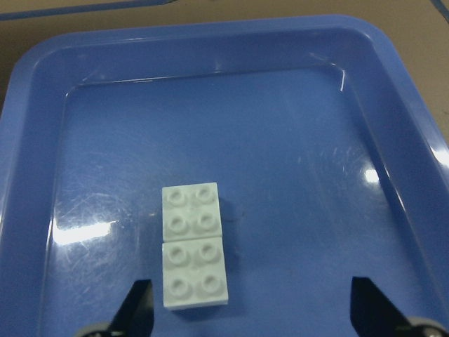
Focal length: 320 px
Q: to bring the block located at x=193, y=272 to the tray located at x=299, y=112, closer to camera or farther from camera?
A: farther
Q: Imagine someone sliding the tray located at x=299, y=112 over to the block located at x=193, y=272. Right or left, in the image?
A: left
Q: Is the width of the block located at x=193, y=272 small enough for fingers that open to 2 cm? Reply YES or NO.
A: NO
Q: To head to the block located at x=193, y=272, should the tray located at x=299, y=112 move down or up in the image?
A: down
